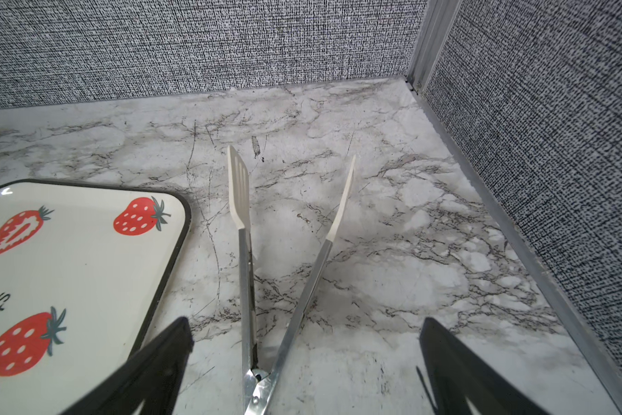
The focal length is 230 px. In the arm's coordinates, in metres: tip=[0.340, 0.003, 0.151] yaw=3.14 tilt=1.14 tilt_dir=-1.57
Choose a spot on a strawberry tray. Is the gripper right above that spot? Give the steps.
Strawberry tray: at (75, 258)
Where the gripper would land: (315, 370)
Offset right in the image: about -0.264 m
Offset up in the image: about 0.092 m
Image right, in the arm's axes = (cos(yaw), sin(yaw)) = (cos(3.14), sin(3.14)) = (-1.000, 0.002)
Image up, in the arm's axes = (-sin(yaw), cos(yaw)) = (-0.002, -1.000)
Move = offset right * image right + offset up * image up = -0.264 * (-1.000, 0.002) + 0.092 * (-0.002, -1.000) = (0.264, -0.093) m
Goal = tip + move = (0.340, 0.003) + (0.264, -0.093) = (0.604, -0.090) m
Distance to move = sqrt(0.264^2 + (-0.093)^2) = 0.280 m
Lined up (within 0.02 m)? 0.280 >= 0.02, so no
